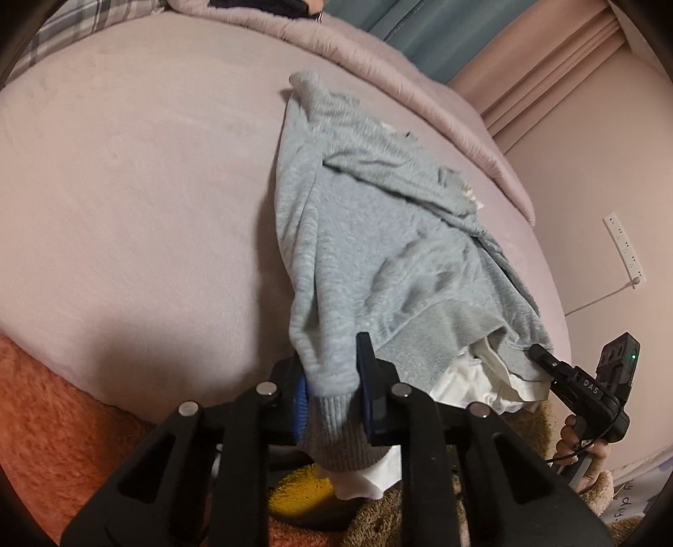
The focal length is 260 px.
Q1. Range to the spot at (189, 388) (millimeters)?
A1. 115

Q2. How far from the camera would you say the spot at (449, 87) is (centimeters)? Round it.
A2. 106

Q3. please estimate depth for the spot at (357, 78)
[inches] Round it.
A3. 20

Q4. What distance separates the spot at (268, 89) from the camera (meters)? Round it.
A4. 0.26

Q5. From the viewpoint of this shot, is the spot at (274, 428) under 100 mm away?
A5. yep

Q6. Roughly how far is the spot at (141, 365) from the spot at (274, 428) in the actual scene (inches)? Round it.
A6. 4

